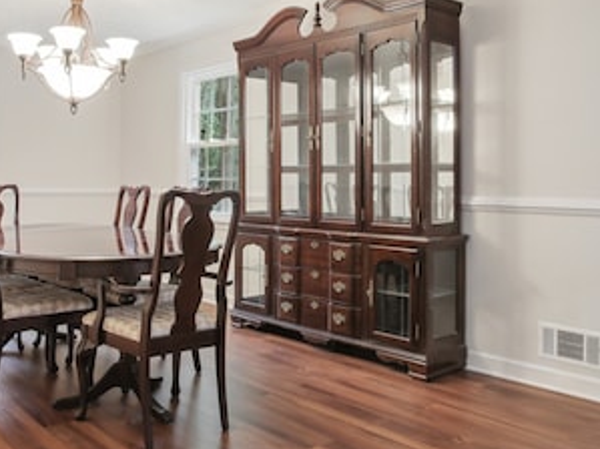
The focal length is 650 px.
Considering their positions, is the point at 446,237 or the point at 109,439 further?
the point at 446,237

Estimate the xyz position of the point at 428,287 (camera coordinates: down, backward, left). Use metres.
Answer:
(0.33, -3.48, -0.68)

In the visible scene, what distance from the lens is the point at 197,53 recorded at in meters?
5.85

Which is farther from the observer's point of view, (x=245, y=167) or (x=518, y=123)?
(x=245, y=167)

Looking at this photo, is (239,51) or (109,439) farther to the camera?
(239,51)

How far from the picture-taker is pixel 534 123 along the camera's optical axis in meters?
3.45

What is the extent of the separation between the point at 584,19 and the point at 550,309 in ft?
4.83

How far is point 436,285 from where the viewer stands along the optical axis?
11.7 ft

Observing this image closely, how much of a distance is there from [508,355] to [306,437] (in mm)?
1443

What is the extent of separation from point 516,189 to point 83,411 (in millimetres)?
2442

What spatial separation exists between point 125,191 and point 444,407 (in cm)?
287

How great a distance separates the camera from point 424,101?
3.53m

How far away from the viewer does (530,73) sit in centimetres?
345

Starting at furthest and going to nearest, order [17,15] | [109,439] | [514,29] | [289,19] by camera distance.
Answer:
1. [17,15]
2. [289,19]
3. [514,29]
4. [109,439]

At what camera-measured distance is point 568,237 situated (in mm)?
3331

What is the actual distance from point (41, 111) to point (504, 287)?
4.88 meters

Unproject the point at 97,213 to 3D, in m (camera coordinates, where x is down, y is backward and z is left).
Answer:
(-0.12, -6.86, 2.16)

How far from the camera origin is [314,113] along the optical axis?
4.08 m

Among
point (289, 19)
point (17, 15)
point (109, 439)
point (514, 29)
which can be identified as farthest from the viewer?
point (17, 15)

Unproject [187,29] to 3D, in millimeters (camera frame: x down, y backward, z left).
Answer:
(-1728, -5657, 993)

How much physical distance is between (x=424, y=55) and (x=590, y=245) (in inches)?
51.1

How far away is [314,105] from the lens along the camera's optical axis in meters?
4.08

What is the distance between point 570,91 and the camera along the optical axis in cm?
330
